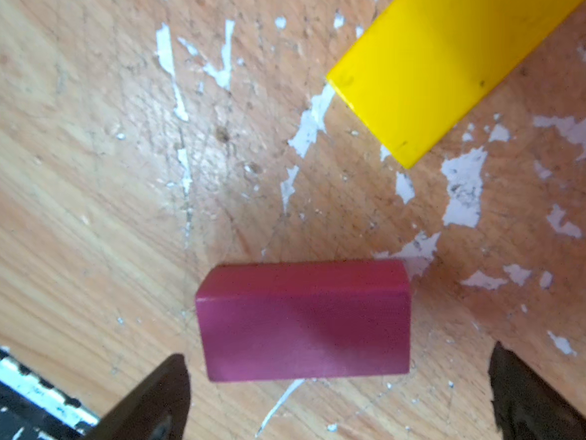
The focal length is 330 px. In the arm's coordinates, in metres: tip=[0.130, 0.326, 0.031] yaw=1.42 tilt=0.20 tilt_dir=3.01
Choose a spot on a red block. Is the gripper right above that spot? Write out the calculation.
Red block: pixel (312, 318)
Going straight down, the gripper lands at: (343, 367)
Error right in the image: about -0.008 m
Error up in the image: about 0.015 m
Image right, in the arm's axes = (cos(yaw), sin(yaw)) = (cos(1.42), sin(1.42)) = (0.150, 0.989)
Image up, in the arm's axes = (-sin(yaw), cos(yaw)) = (-0.989, 0.150)
Move = error right * image right + error up * image up = -0.008 * (0.150, 0.989) + 0.015 * (-0.989, 0.150) = (-0.016, -0.006) m
Target = tip + move = (0.130, 0.326) + (-0.016, -0.006) = (0.114, 0.320) m
Distance to move = sqrt((-0.016)^2 + (-0.006)^2) = 0.017 m
Lined up (within 0.02 m)? 0.017 < 0.02, so yes
